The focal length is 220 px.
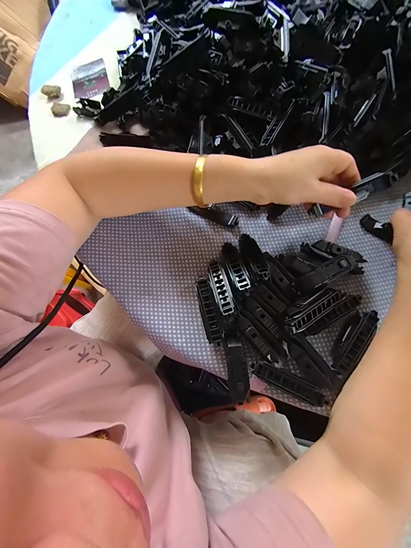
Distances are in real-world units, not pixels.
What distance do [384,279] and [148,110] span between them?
0.404 meters

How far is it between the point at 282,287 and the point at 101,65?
0.488 meters

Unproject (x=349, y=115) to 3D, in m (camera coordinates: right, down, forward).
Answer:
(0.188, -0.206, 0.288)

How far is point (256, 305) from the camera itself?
0.260m

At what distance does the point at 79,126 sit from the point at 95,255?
0.722 ft

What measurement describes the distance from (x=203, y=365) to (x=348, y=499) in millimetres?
164

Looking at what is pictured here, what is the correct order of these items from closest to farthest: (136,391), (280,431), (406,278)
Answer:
1. (406,278)
2. (136,391)
3. (280,431)

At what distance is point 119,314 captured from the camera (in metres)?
0.328

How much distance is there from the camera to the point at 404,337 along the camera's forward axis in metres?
0.220

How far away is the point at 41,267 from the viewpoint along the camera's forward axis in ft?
0.653

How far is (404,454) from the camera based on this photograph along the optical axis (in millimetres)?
191

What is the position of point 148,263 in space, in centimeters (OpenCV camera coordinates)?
(-7.6, -1.4, 29.3)

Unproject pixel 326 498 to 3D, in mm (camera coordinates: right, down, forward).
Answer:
(103, 191, 190)

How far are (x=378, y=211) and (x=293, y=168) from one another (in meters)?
0.191

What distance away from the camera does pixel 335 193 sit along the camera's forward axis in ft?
0.739

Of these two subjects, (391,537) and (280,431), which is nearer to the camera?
(391,537)

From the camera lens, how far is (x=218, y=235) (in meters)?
0.300

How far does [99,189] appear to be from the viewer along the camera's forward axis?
24.2cm

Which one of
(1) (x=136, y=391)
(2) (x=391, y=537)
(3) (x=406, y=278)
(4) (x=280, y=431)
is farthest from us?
(4) (x=280, y=431)

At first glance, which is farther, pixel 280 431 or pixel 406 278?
pixel 280 431

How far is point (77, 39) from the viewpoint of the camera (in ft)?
1.429

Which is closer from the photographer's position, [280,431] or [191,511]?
[191,511]

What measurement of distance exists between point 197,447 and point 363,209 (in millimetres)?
436
